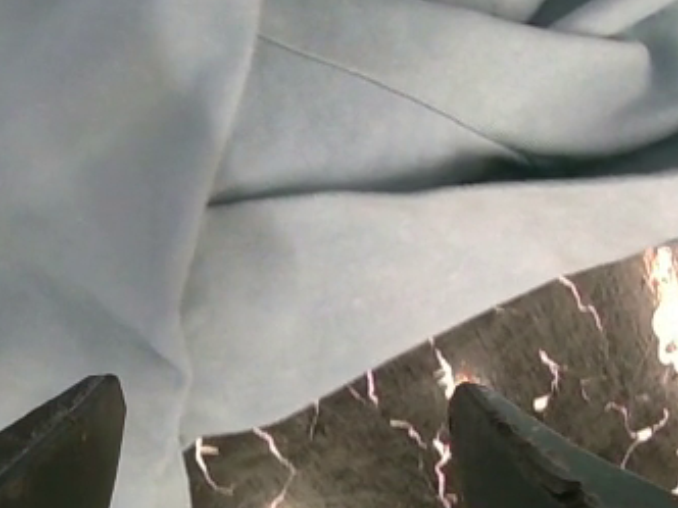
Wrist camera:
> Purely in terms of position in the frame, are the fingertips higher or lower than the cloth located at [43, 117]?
lower
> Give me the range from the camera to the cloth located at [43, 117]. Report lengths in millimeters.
~183mm
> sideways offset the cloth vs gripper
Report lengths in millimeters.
left 57mm
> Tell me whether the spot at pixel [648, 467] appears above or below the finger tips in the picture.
below
